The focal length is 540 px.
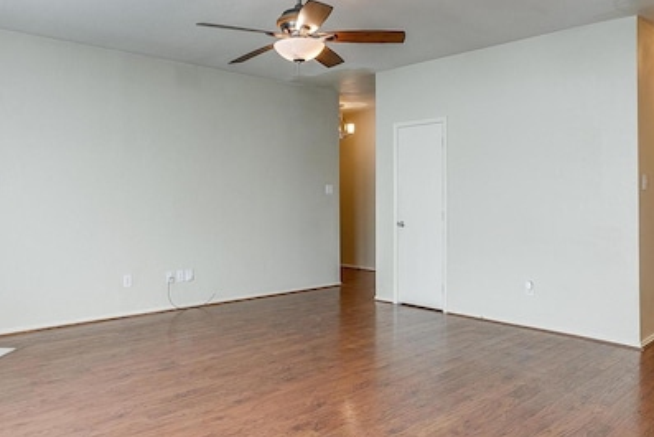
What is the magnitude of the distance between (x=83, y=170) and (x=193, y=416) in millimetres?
3092

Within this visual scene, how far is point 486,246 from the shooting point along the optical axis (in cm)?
543

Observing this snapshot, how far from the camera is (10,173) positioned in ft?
15.4

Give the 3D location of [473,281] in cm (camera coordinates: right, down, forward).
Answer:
(147, 63, 554)

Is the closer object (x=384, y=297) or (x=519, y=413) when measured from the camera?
(x=519, y=413)

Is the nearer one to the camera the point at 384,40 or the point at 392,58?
the point at 384,40

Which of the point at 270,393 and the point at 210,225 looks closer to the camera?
the point at 270,393

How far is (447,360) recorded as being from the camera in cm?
408

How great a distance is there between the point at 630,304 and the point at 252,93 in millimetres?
4511

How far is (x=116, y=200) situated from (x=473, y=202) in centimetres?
360

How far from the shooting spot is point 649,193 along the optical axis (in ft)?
15.5

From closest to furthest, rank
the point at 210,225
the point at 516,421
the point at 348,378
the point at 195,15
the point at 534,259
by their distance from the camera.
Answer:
1. the point at 516,421
2. the point at 348,378
3. the point at 195,15
4. the point at 534,259
5. the point at 210,225

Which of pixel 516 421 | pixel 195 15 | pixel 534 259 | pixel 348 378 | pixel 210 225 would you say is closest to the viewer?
pixel 516 421

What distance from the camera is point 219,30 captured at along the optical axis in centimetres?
466

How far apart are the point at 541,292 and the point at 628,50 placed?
2171 millimetres

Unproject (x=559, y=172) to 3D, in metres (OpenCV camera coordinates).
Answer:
(2.07, -0.41, 4.93)

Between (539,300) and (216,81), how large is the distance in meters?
4.12

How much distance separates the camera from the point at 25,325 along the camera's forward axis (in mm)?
4782

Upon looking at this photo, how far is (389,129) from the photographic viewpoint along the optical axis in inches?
244

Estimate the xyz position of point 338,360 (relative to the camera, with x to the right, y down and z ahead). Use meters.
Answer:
(0.08, 1.06, 4.06)

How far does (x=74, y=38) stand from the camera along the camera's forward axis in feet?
16.1

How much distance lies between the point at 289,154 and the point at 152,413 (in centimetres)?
441

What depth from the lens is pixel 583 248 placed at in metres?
4.79
